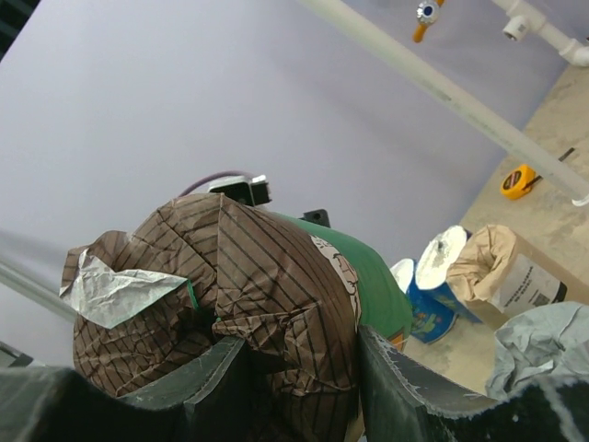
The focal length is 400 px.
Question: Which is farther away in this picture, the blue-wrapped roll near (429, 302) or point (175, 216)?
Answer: Probably the blue-wrapped roll near (429, 302).

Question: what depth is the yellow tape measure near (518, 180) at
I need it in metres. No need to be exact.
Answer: The yellow tape measure near (518, 180) sits about 0.67 m away.

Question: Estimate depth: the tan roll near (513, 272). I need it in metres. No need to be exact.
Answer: 0.39 m or so.

